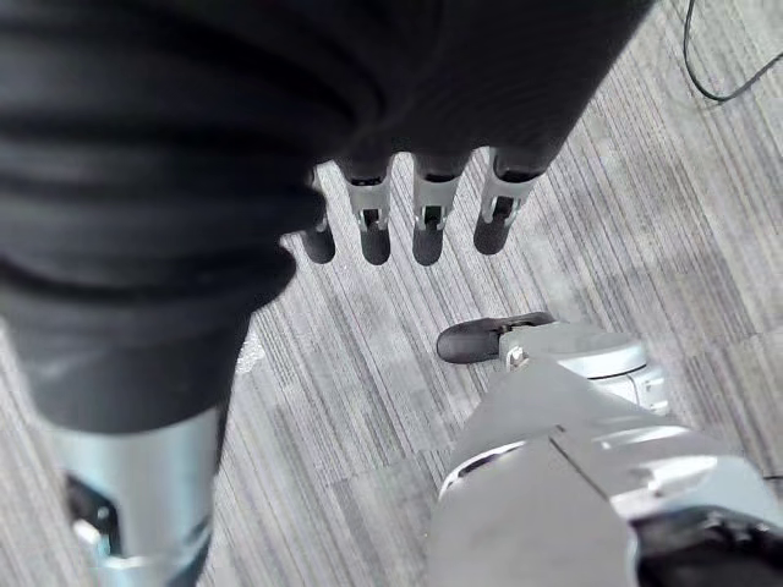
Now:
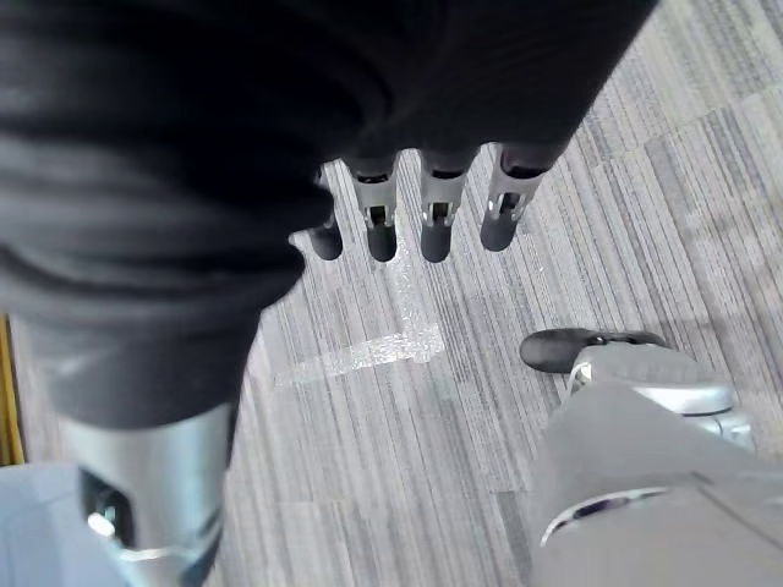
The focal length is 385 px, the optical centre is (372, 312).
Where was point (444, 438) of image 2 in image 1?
[285, 430]
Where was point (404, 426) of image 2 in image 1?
[244, 429]
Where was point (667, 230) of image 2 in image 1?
hidden
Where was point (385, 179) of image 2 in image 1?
on the gripper
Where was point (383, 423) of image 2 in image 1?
hidden
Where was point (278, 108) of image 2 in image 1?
on the gripper
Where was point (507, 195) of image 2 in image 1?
on the gripper
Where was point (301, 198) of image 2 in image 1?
on the gripper
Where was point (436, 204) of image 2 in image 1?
on the gripper
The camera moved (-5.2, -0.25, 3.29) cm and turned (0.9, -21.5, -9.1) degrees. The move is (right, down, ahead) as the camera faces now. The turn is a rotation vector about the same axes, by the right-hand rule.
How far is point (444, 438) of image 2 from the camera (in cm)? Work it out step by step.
Same point in image 1: (285, 430)
Lens distortion: small
Corrected for the turn = (285, 430) rotated by (-0.9, 21.5, 9.1) degrees = (413, 430)
Disparity in x = 413 − 444 = -31 px
Pixels from centre = 413 − 372 = 41 px
Depth = (focal length × move right − pixels from centre × move ahead) / disparity = (385 × (-5.2) − 41 × 3.29) / (-31) = (-2002 − 134.89) / (-31) = -2136.89 / (-31) = 68.9 cm
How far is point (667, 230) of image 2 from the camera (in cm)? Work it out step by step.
Same point in image 1: hidden, so can't triangulate
Depth ≈ 51.3 cm
